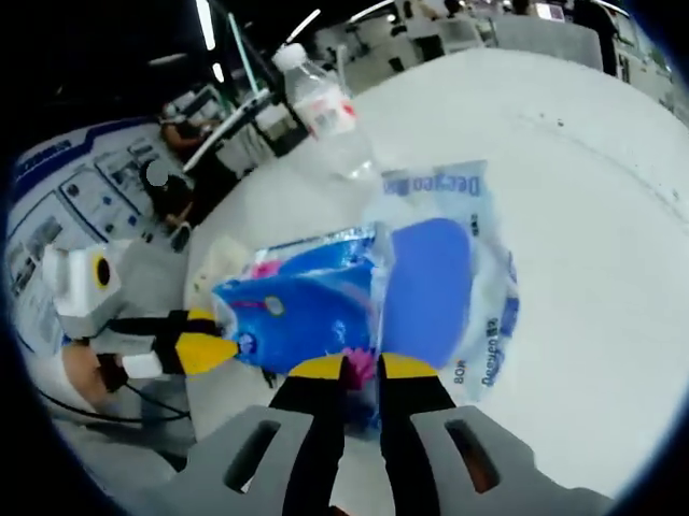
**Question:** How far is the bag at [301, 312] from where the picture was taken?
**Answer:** 13.9 centimetres

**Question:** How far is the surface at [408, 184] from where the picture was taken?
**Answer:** 18.9 centimetres

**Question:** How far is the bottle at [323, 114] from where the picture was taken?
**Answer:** 19.7 centimetres

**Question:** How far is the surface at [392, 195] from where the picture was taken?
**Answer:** 19.7 centimetres

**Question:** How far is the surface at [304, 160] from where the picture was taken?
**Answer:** 37.5 centimetres

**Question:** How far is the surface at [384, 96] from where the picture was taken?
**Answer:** 42.4 centimetres

